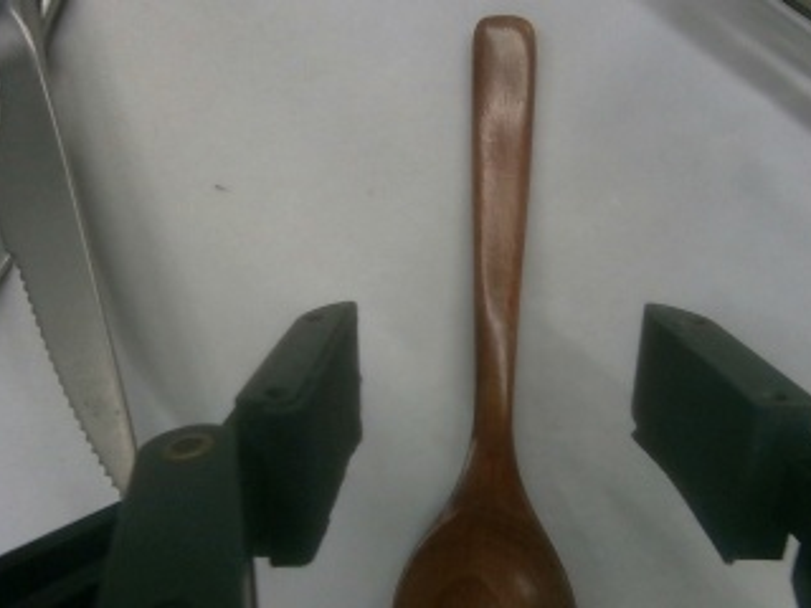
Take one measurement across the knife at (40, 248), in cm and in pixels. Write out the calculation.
Actual size ~ 1.8 cm
Opposite edges: (14, 255), (88, 238)
Size in the image = sqrt((88 - 14)**2 + (255 - 238)**2) = 76 px
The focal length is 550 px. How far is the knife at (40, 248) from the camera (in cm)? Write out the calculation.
Depth = focal length * actual size / size in the image = 550 * 1.8 / 76 = 13.0 cm
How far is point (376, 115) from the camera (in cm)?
14.4
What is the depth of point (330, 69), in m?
0.146
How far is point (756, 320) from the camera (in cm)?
13.3
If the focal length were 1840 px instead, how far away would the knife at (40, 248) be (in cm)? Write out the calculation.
Depth = focal length * actual size / size in the image = 1840 * 1.8 / 76 = 43.6 cm
